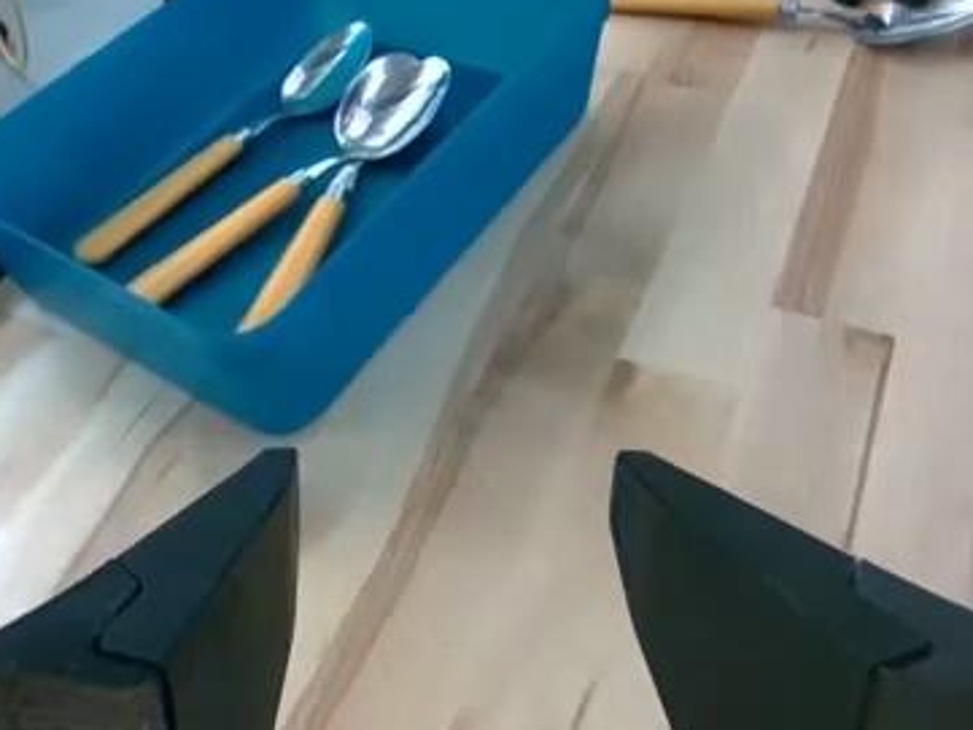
Operator: The blue tray at (494,4) stays where it is. Does the gold handle at (136,214) need to be moved left or right to reach it?
Robot: right
Operator: Tell me: right or left, which direction moves the gripper away from the orange handle at (645,1)?
Robot: left
Operator: Looking at the photo, should the gripper move up or down to increase its distance from the orange handle at (645,1)?
Robot: down
